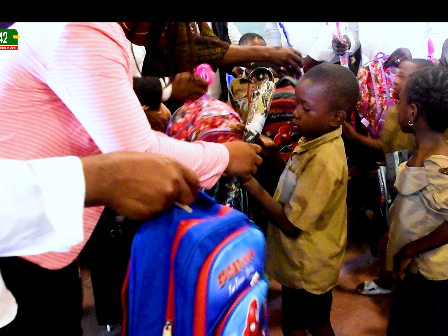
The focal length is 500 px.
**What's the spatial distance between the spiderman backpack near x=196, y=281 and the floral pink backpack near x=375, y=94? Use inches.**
Around 59.7 in, point to point.

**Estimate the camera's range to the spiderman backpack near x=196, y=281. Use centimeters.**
About 84.8 cm from the camera.

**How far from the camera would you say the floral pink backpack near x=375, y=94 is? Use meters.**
Roughly 2.127 m.

